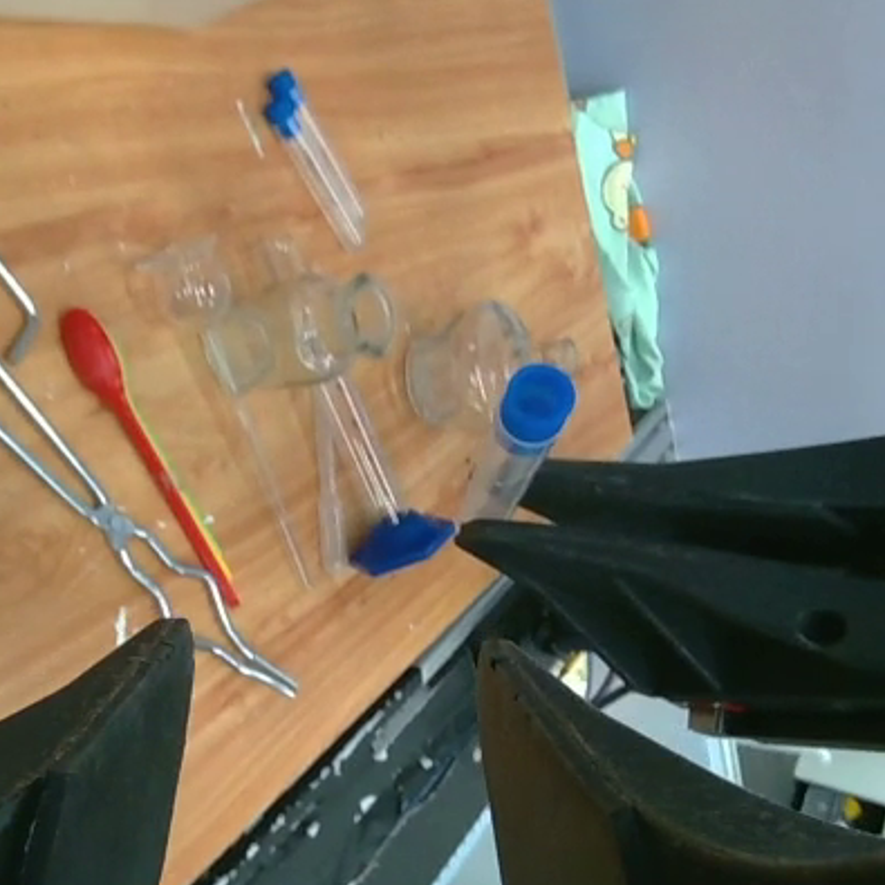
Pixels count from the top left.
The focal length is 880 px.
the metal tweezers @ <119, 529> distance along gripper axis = 141 mm
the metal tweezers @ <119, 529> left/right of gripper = left
